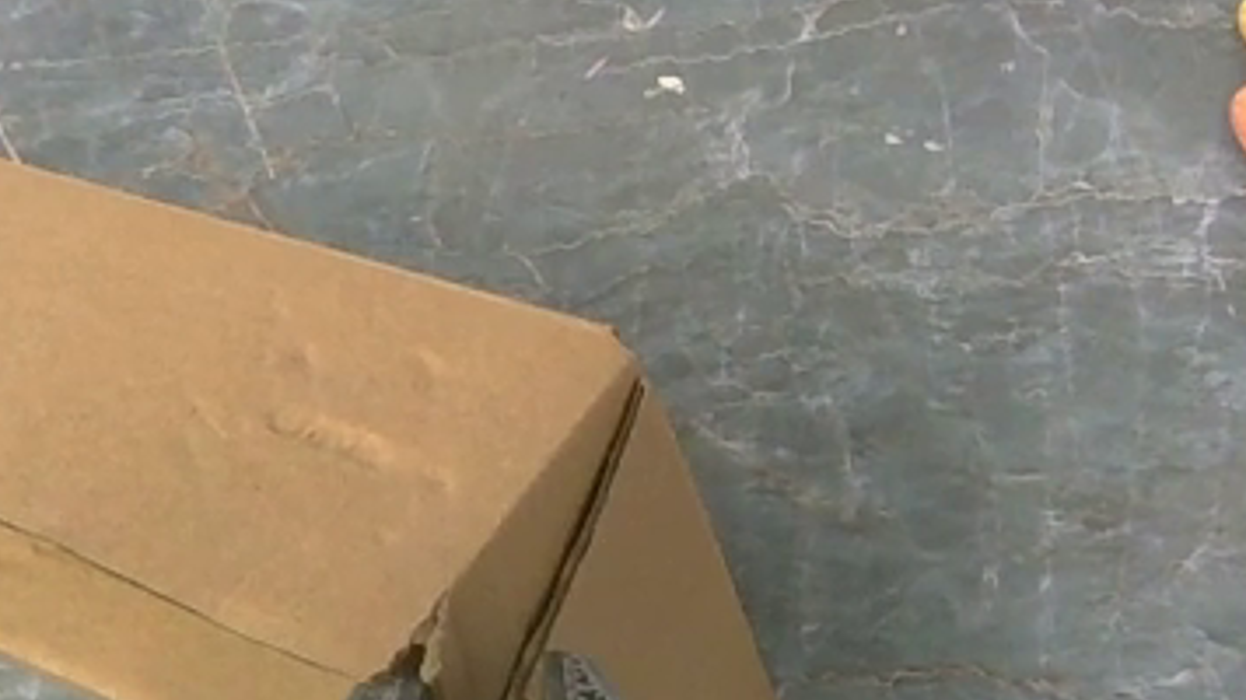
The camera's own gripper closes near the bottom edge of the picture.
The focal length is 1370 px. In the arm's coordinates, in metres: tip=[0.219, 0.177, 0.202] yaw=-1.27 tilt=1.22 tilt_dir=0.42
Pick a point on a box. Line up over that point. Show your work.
Box: pixel (201, 467)
Going straight down, the gripper lands at: (493, 686)
Offset right in the image ~ -0.033 m
Offset up in the image ~ 0.027 m
Image right, in the arm's axes = (cos(yaw), sin(yaw)) = (cos(-1.27), sin(-1.27)) = (0.296, -0.955)
Image up, in the arm's axes = (-sin(yaw), cos(yaw)) = (0.955, 0.296)
Move = offset right * image right + offset up * image up = -0.033 * (0.296, -0.955) + 0.027 * (0.955, 0.296) = (0.016, 0.040) m
Target = tip + move = (0.219, 0.177) + (0.016, 0.040) = (0.235, 0.217) m
Length of the move = sqrt(0.016**2 + 0.040**2) = 0.043 m
Lined up already (within 0.02 m)? 0.043 >= 0.02, so no
